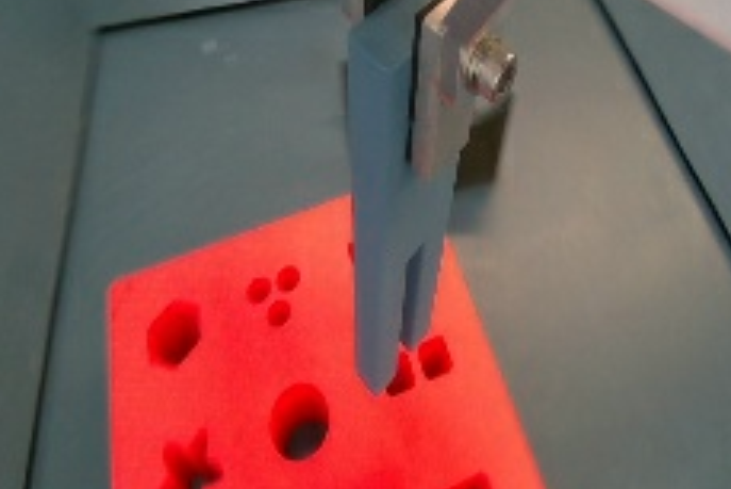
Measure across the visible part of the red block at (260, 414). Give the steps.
Physical size ≈ 23.8 cm
Edges: (114, 417), (513, 411)
Apparent size = √((513 - 114)² + (417 - 411)²) = 399 px
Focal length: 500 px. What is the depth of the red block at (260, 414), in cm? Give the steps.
Distance from the camera = focal length × physical size / apparent size = 500 × 23.8 / 399 = 29.8 cm
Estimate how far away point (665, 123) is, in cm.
46.3
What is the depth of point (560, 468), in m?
0.329
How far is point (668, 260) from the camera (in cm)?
39.8
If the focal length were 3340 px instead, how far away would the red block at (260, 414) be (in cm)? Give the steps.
Distance from the camera = focal length × physical size / apparent size = 3340 × 23.8 / 399 = 199.2 cm
